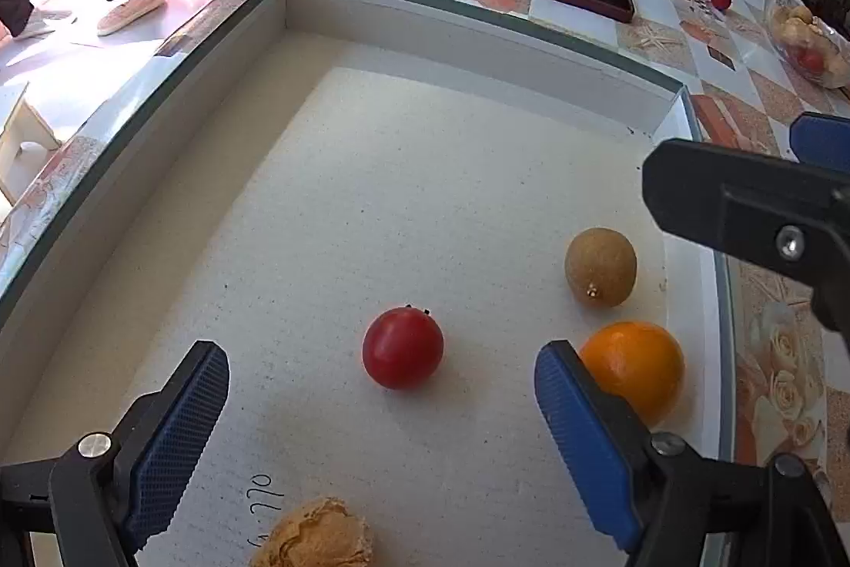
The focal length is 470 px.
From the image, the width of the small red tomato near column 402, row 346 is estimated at 0.022 m.
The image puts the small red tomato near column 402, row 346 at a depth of 0.120 m.
